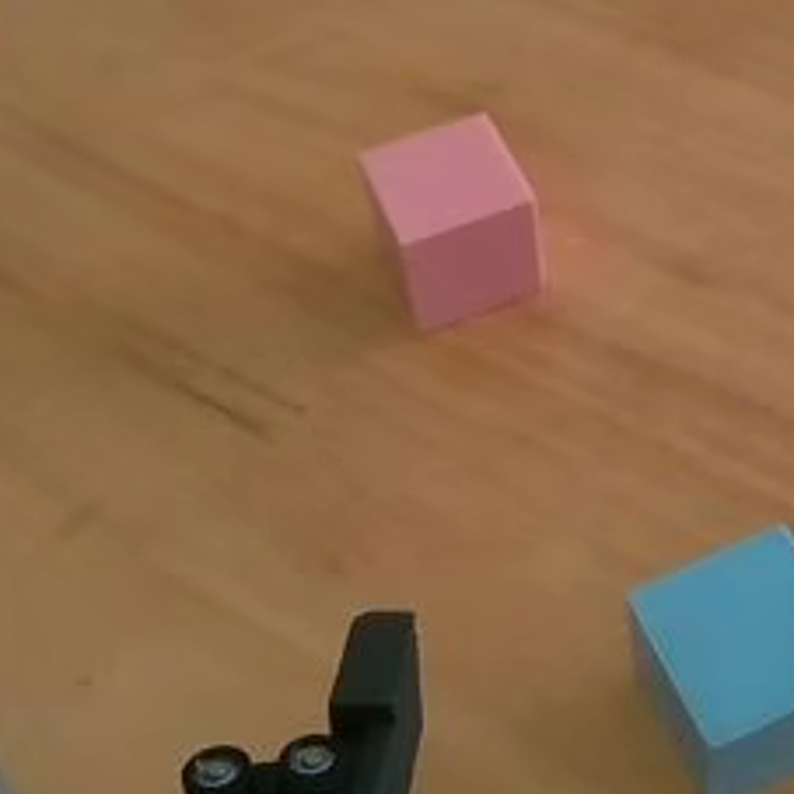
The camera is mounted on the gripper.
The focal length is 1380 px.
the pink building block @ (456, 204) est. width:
3.1 centimetres
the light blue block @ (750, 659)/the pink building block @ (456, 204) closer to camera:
the light blue block
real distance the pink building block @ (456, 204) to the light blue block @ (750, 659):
11.6 centimetres
